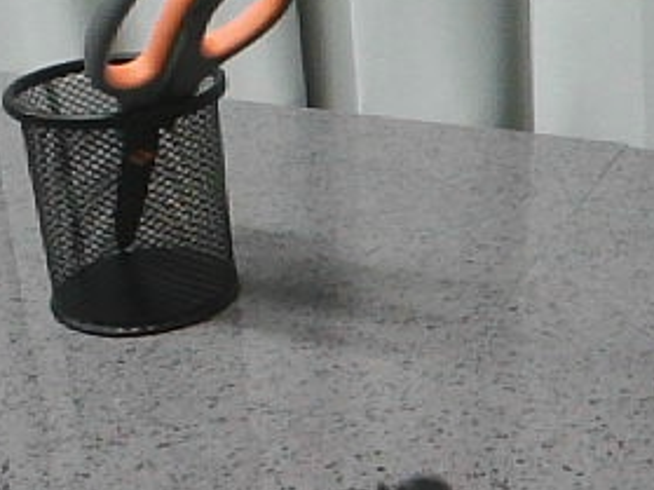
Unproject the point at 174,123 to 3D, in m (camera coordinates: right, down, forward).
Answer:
(-0.059, -0.048, 0.454)

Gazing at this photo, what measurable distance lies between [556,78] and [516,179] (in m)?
0.088

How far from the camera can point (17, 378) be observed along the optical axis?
0.458 meters

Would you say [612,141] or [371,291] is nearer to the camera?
[371,291]

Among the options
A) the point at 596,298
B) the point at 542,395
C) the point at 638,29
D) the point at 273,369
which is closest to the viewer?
the point at 542,395

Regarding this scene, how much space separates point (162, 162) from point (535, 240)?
189 mm

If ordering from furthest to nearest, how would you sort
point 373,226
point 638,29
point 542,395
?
point 638,29
point 373,226
point 542,395

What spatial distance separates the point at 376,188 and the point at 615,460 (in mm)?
265

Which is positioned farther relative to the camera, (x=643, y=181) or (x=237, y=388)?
(x=643, y=181)

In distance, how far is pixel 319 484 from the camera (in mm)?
384

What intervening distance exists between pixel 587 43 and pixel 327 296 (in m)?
0.243

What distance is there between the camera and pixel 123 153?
0.452 metres

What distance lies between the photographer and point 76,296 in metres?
0.486

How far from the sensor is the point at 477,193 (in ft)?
1.975

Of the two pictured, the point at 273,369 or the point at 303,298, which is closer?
the point at 273,369

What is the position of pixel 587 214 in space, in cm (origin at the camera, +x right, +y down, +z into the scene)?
(13.0, -1.5, 56.8)

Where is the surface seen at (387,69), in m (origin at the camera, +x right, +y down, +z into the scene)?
(0.038, -0.109, 0.712)

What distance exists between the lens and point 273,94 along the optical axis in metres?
0.760

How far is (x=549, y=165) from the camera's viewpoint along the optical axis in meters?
0.633

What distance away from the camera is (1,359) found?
0.473m

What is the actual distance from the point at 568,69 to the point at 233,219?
219mm

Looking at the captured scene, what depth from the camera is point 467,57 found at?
690 millimetres

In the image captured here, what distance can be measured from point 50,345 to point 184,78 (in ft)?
0.418
